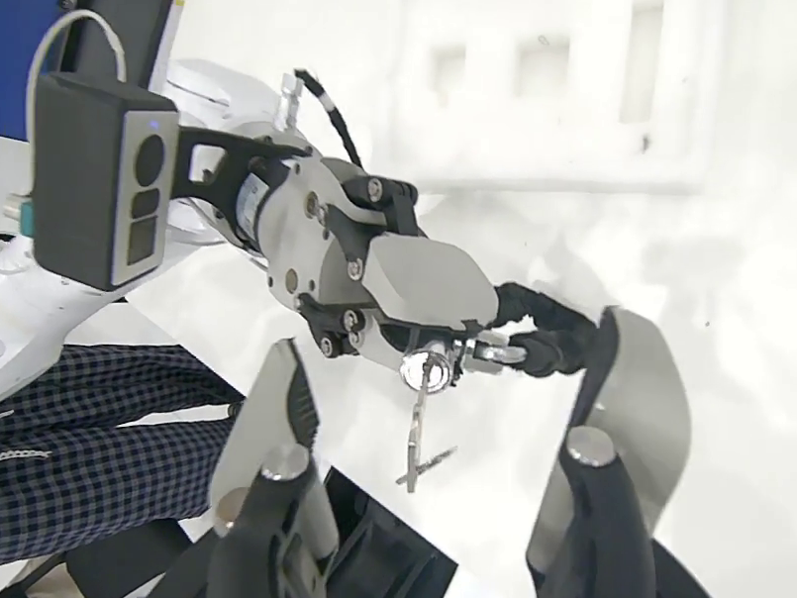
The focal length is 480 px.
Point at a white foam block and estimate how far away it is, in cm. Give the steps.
Pixel: (559, 60)
Opposite edges: (389, 50), (723, 52)
Size in the image = √((723 − 389)² + (52 − 50)²) = 334 px
True size ≈ 30.1 cm
Depth = focal length × true size / size in the image = 480 × 30.1 / 334 = 43.3 cm
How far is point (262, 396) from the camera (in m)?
0.113
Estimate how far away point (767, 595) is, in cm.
38.6
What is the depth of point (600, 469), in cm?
8.3
